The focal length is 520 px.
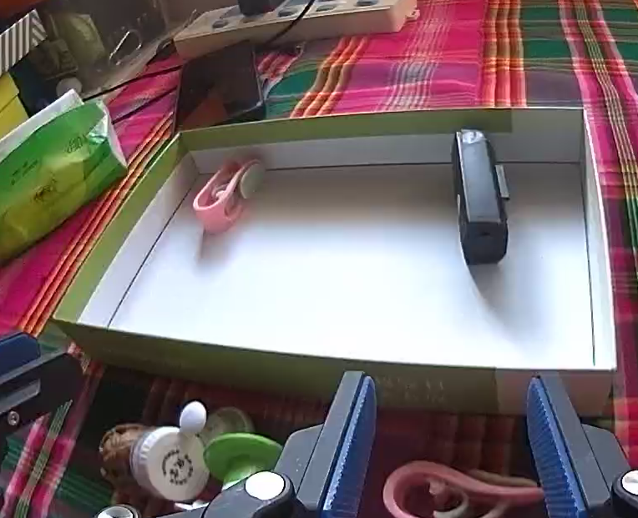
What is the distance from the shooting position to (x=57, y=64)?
1.855 ft

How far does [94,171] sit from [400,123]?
22.7 cm

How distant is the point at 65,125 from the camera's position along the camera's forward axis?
355mm

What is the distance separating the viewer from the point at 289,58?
43.4 cm

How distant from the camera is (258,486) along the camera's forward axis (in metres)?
0.081

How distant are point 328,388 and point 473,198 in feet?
0.323

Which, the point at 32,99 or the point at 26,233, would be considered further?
the point at 32,99

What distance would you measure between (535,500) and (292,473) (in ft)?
0.306

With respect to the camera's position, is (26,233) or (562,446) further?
(26,233)

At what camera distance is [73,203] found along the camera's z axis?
35.1 cm

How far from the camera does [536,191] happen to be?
23.5cm

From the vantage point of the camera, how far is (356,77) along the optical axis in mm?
365

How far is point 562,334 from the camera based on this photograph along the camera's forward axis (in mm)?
180

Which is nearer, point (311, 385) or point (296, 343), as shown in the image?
point (311, 385)

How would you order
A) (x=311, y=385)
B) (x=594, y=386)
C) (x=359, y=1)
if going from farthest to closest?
(x=359, y=1) → (x=311, y=385) → (x=594, y=386)

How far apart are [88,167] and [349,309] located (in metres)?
0.235

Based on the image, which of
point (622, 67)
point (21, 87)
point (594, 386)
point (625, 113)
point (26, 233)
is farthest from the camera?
point (21, 87)

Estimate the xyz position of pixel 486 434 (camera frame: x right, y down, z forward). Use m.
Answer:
(0.057, 0.062, 0.167)

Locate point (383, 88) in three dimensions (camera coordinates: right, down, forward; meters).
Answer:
(0.042, -0.121, 0.349)

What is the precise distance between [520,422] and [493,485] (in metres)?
0.032

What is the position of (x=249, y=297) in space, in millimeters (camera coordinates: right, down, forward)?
(-34, 18, 246)

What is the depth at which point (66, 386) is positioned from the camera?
0.170 metres

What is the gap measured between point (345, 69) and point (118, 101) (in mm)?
266
